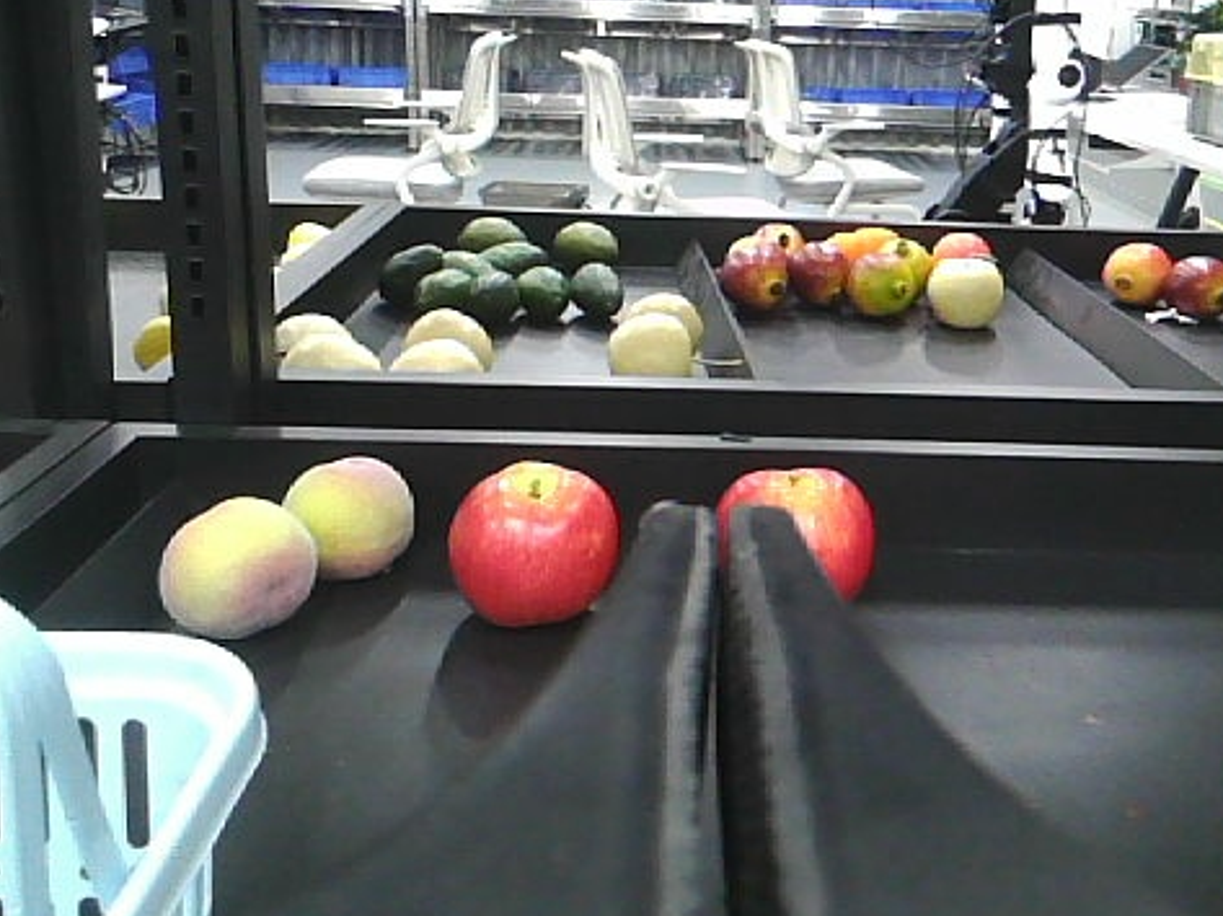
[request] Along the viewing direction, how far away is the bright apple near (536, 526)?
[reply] 28.2 in, roughly.
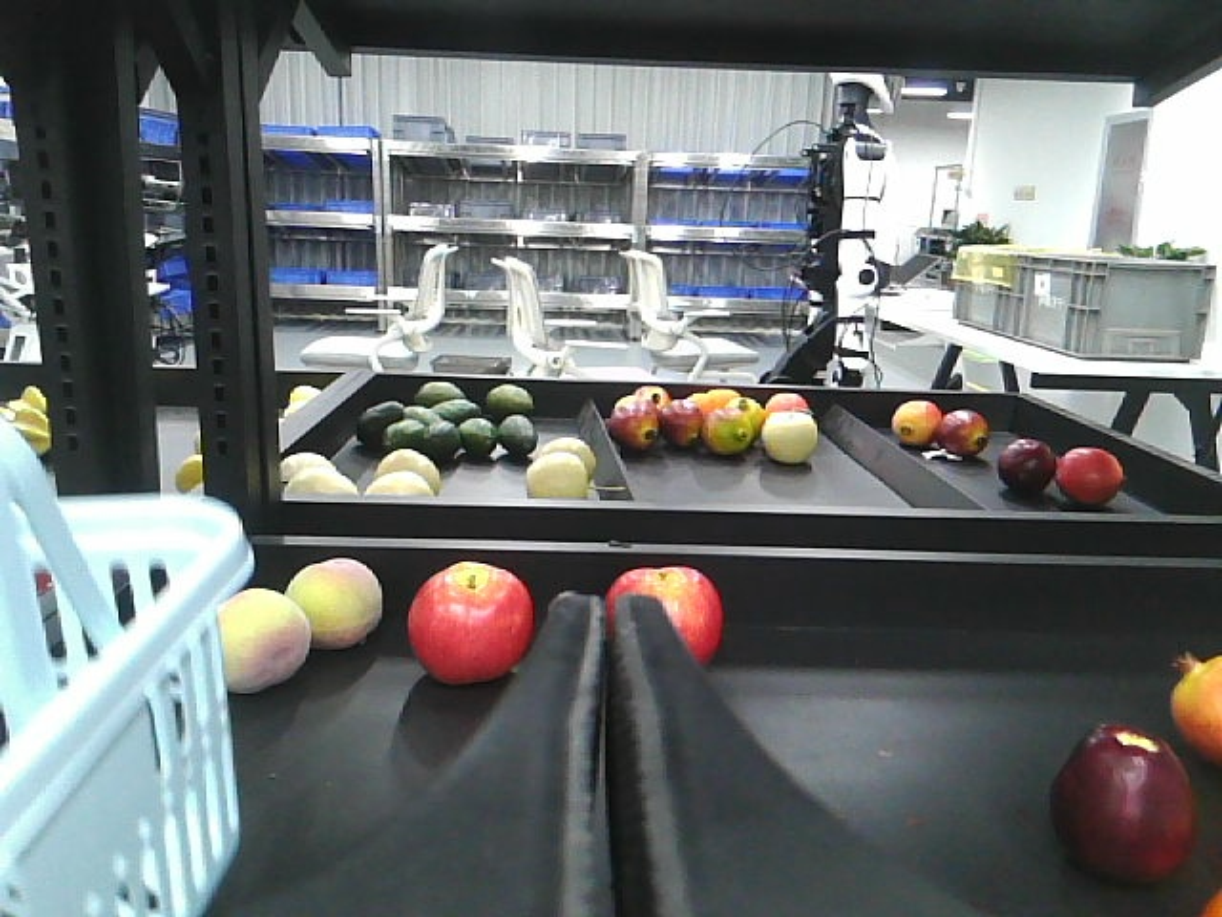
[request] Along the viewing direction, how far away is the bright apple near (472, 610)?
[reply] 28.1 in, roughly.
